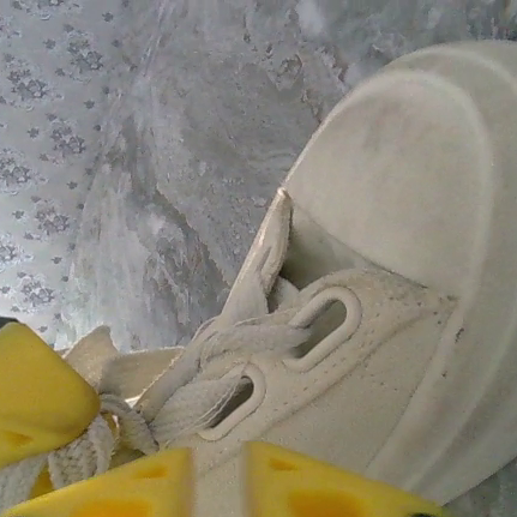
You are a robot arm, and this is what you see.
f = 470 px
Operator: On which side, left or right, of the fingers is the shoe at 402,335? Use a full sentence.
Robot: Aligning the TCP with the shoe at 402,335 requires a shift to the right.
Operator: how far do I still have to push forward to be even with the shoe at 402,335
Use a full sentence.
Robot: The forward distance from the fingertips along the gripper's axis to the shoe at 402,335 is 0.011 meters.
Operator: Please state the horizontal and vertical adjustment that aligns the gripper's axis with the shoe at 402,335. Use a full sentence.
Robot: To line the gripper up with the shoe at 402,335 in its own frame, it should move 0.037 meters to the right and 0.023 meters up.
